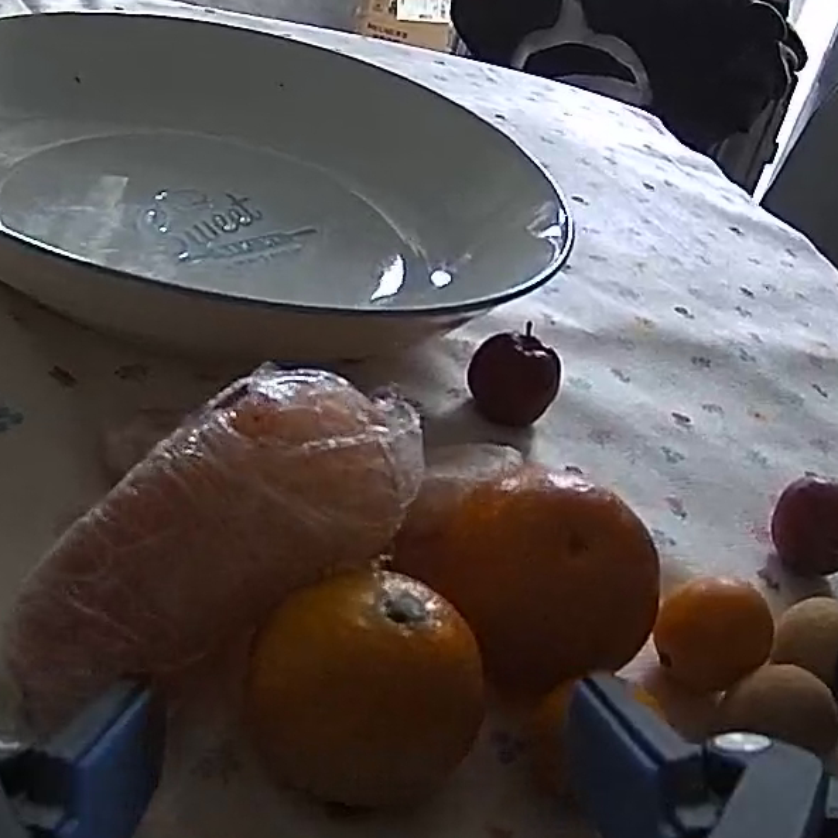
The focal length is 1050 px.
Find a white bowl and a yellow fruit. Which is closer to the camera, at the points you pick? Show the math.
White bowl: at (201, 187), depth ≈ 32.6 cm
Yellow fruit: at (546, 563), depth ≈ 18.4 cm
Compare the depths: 18.4 < 32.6
Closer: yellow fruit
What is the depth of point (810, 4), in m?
1.409
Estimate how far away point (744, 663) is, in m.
0.201
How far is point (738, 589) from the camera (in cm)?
20.7
